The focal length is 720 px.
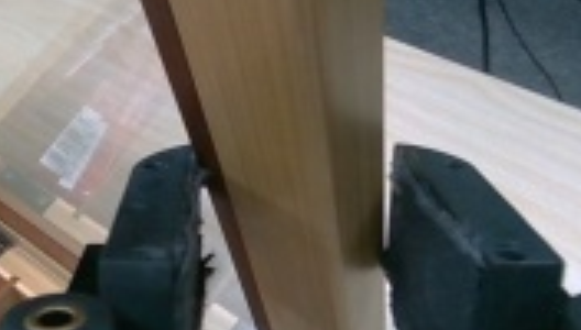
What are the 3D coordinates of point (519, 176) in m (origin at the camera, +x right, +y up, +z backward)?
(0.121, -0.006, -0.391)

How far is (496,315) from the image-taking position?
7.5cm

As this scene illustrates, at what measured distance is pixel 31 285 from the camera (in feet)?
0.871

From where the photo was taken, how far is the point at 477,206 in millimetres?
85

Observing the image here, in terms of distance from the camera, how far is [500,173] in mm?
394

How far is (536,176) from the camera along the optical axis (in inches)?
15.38

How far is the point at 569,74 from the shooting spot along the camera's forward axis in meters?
1.373

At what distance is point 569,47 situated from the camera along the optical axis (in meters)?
1.424

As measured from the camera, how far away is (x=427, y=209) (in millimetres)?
88

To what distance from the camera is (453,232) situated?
0.266ft
